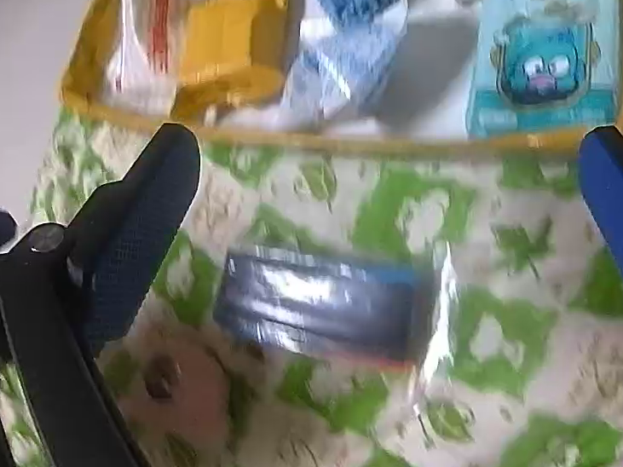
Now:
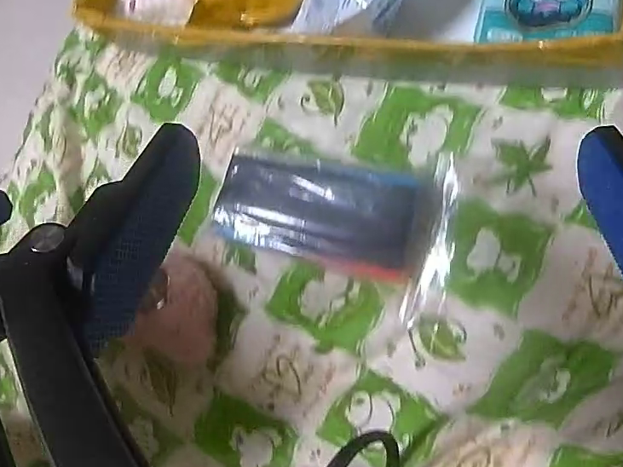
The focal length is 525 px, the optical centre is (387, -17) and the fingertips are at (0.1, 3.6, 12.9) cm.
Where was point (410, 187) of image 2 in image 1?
[406, 282]
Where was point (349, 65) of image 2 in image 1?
[338, 149]
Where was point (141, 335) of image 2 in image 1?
[160, 417]
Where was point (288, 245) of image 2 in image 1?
[290, 340]
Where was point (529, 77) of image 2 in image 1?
[526, 161]
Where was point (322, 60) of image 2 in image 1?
[310, 146]
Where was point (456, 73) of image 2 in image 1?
[450, 153]
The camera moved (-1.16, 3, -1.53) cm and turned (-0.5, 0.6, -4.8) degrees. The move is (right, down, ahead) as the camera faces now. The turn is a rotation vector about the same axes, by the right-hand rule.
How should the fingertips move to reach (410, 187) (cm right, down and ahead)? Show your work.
Same point in image 1: (406, 282)
Lens distortion: too large to triangulate
Estimated depth ~ 17.4 cm
Right of the camera ~ 0.8 cm
Down from the camera ~ 7.1 cm
Offset = (right, down, depth) - fingertips = (0.8, 7.1, 17.4) - (0.1, 3.6, 12.9) = (0.7, 3.5, 4.5) cm
Between the fingers? no
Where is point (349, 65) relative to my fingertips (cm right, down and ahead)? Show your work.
Same point in image 1: (338, 149)
Lens distortion: too large to triangulate
Estimated depth ~ 21.2 cm
Right of the camera = (x - centre x) * depth / focal length = (349 - 387) * 21.2 / 525 = -1.5 cm
Down from the camera = (y - centre y) * depth / focal length = (65 - (-17)) * 21.2 / 525 = 3.3 cm
Offset = (right, down, depth) - fingertips = (-1.5, 3.3, 21.2) - (0.1, 3.6, 12.9) = (-1.6, -0.3, 8.3) cm
Between the fingers? no
